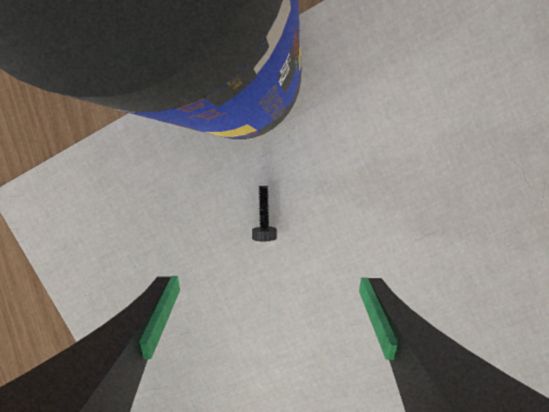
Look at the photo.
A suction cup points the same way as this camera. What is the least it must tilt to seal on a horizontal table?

About 11 deg

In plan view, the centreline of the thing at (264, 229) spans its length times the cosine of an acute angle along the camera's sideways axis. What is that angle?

About 89 deg

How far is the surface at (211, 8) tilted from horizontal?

About 57 deg

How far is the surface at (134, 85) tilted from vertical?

About 32 deg

